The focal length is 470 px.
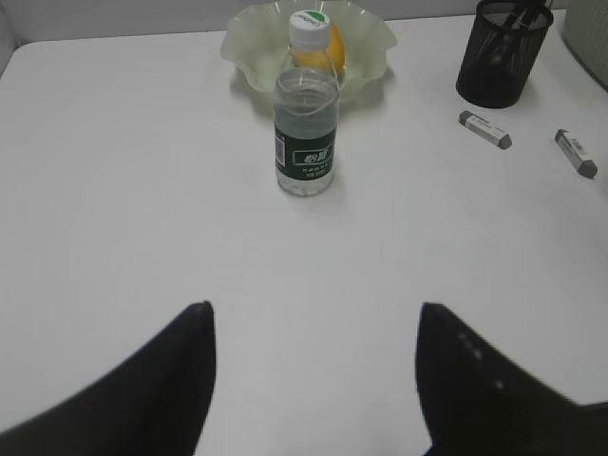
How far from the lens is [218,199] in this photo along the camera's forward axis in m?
0.464

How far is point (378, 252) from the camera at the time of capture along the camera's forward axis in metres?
0.424

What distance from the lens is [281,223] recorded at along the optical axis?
1.460ft

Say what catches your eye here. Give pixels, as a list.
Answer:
- water bottle (306,114)

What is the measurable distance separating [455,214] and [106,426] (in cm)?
42.6

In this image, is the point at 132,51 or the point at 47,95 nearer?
the point at 47,95

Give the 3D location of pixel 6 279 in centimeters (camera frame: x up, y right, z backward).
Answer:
(-5.8, -25.3, -40.1)

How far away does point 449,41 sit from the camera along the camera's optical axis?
2.181ft

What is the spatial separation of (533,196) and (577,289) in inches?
4.24

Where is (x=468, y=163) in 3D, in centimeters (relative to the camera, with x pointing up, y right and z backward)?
(5.1, 17.6, -50.2)

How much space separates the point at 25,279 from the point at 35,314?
39 mm

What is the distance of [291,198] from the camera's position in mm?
467

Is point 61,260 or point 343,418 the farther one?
point 61,260

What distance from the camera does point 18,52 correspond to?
0.633 m

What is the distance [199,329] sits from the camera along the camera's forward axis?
0.104 meters

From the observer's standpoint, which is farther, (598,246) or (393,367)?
(598,246)

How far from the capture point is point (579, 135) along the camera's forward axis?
0.534m

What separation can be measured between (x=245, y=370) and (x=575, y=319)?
26.8cm
